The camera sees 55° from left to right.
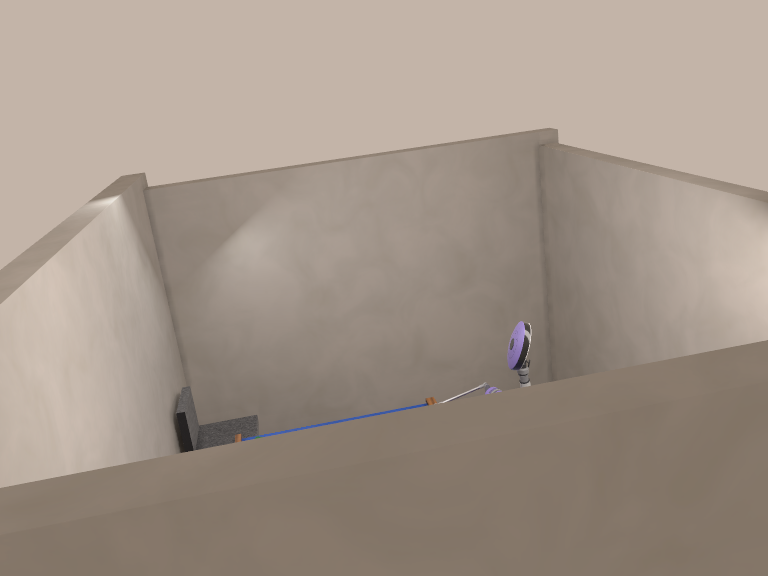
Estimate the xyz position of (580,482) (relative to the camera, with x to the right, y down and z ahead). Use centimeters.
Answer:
(39.9, 39.4, 148.7)

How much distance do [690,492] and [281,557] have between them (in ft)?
2.809

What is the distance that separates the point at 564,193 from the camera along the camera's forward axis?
5499 millimetres

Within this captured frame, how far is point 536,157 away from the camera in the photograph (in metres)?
5.883

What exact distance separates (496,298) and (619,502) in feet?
15.373

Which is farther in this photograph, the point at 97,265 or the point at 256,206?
the point at 256,206

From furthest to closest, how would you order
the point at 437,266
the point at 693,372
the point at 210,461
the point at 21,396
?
the point at 437,266 > the point at 21,396 > the point at 693,372 > the point at 210,461

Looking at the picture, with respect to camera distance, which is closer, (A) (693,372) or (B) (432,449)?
(B) (432,449)

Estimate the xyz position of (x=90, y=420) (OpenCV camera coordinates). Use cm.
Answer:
(-128.4, 57.9, 320.7)

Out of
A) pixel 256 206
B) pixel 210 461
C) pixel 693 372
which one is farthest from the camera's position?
pixel 256 206

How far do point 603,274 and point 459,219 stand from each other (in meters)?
1.330

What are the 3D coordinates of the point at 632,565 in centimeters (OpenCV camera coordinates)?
(53.2, 59.4, 156.9)

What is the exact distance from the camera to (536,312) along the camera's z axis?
626.6 centimetres

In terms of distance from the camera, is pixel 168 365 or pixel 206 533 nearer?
pixel 206 533

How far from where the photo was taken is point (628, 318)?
4794mm

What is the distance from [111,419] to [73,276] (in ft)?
2.390

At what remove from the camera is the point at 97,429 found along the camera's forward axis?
10.785 feet

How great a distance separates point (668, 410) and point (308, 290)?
4.558m

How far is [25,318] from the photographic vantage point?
2642 millimetres

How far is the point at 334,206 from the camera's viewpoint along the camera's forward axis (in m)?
5.718

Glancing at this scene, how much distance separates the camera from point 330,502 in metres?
1.403

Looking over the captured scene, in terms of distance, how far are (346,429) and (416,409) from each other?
0.158 metres

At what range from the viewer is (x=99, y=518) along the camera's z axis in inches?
52.44
